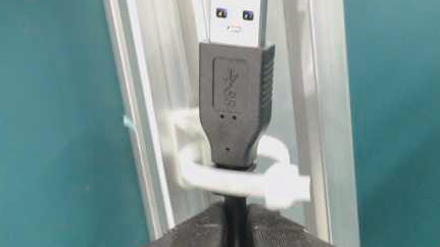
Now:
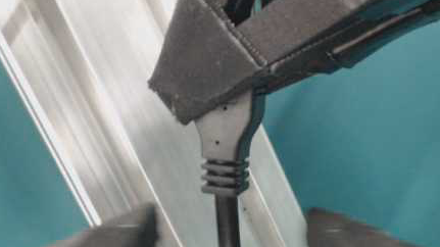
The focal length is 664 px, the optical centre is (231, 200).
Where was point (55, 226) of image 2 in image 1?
[65, 6]
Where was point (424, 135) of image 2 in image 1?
out of view
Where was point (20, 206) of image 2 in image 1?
out of view
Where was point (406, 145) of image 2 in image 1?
out of view
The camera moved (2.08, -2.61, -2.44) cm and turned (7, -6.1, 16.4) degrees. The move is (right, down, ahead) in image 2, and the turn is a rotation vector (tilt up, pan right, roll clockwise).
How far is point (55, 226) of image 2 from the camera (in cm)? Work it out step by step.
Same point in image 1: (65, 6)
Lens distortion: small
Without the rotation = (65, 6) rotated by (-7, 6.1, -16.4) degrees = (106, 136)
Parallax in y = 136 - 226 = -90 px
Pixels from centre = 136 - 200 = -64 px
Depth = (focal length * move down - pixels from centre * move ahead) / parallax = (664 * (-2.61) - (-64) * (-2.44)) / (-90) = (-1733.04 - 156.16) / (-90) = -1889.2 / (-90) = 21.0 cm
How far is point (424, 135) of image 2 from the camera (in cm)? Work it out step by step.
Same point in image 1: out of view, so can't triangulate
Estimated depth ≈ 25.1 cm
